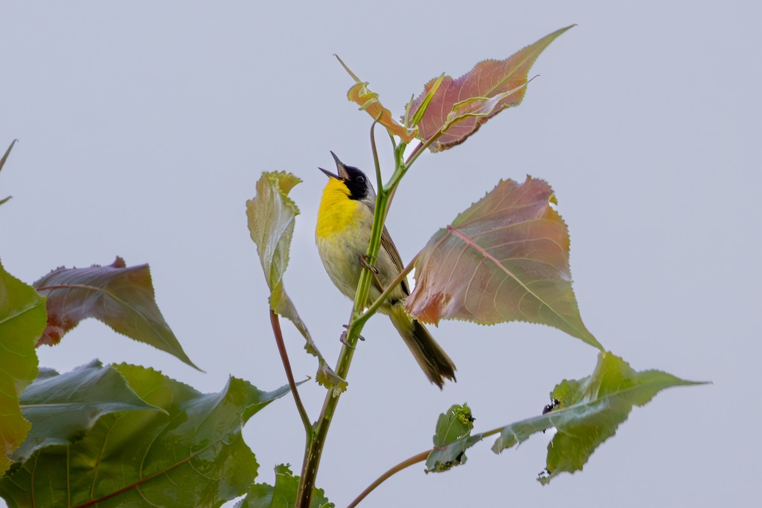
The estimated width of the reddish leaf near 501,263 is 0.070 m.
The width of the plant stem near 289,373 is 0.003 m.
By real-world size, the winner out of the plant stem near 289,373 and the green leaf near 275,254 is the green leaf.
